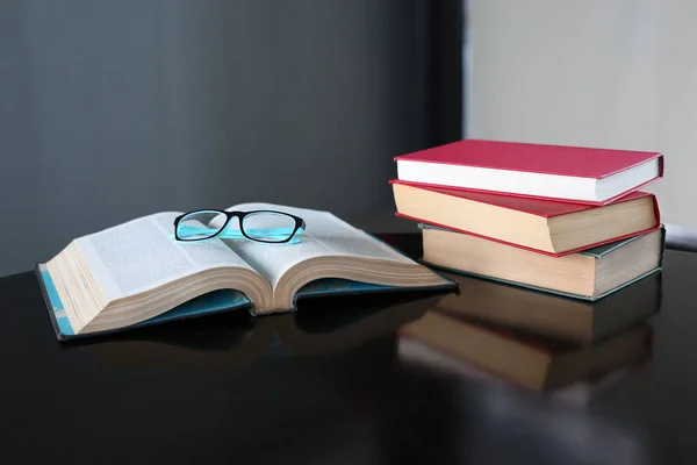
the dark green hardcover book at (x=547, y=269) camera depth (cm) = 112.9
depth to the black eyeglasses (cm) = 119.1
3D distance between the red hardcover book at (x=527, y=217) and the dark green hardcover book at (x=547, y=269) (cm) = 6.7
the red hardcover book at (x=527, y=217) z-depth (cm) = 109.1
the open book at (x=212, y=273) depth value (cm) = 105.9
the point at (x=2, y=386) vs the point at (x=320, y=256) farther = point at (x=320, y=256)
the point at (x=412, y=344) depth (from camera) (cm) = 101.0
